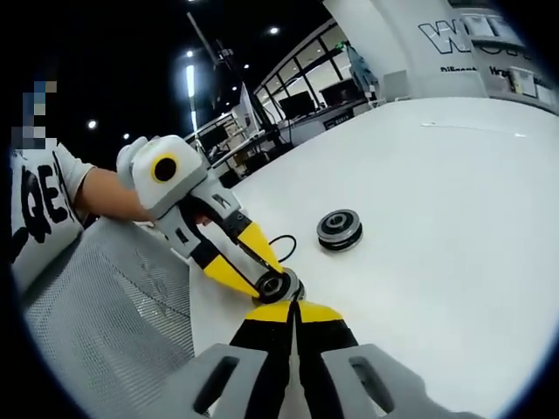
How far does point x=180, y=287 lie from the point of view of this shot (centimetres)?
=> Its depth is about 23.5 centimetres.
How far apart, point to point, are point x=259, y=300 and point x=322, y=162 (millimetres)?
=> Close to 337 millimetres.
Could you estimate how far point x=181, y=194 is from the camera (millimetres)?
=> I'd say 140 millimetres.
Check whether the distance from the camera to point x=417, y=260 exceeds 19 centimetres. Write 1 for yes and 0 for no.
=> 0
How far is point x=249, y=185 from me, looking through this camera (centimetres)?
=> About 53.4 centimetres.
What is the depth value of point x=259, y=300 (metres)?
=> That's 0.135 metres.
